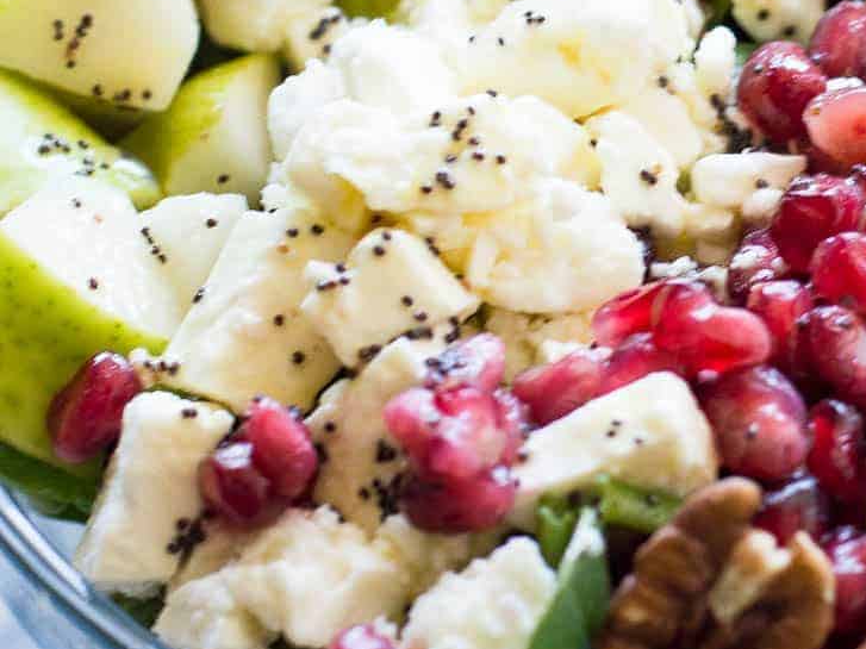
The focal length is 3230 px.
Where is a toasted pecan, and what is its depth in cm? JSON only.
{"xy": [702, 640], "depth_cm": 29.2}
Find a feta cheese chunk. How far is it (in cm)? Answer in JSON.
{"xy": [473, 640], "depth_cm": 29.0}
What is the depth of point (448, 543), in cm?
30.1
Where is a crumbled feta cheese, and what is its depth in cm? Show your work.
Location: (149, 493)
Endpoints: (112, 588), (186, 397)
Apparent size = √((186 − 112)² + (588 − 397)²) = 205 px
Real size ≈ 1.9 cm
Distance from the camera = focal length × real size ÷ apparent size = 3230 × 1.9 ÷ 205 = 29.9 cm
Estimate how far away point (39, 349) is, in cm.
32.3
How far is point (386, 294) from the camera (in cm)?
31.0
